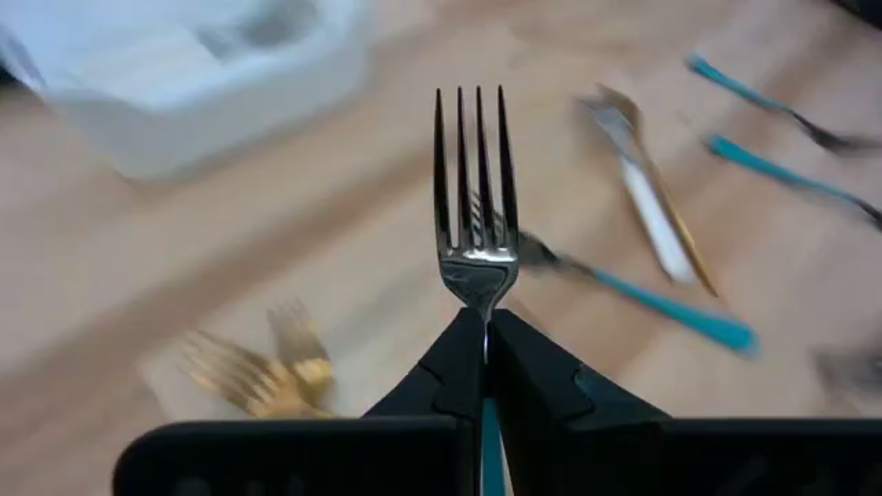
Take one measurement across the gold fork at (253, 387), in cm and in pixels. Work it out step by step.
Real span ≈ 2.6 cm
Edge pixels: (243, 409), (268, 360)
Span in pixels = √((268 - 243)² + (409 - 360)²) = 55 px
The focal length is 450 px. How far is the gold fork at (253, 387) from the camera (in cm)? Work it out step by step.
Distance from the camera = focal length × real span / span in pixels = 450 × 2.6 / 55 = 21.3 cm
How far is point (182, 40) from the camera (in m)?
0.327
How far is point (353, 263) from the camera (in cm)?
27.2
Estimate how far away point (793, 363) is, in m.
0.280
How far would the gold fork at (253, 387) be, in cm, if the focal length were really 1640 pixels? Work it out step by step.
Distance from the camera = focal length × real span / span in pixels = 1640 × 2.6 / 55 = 77.5 cm
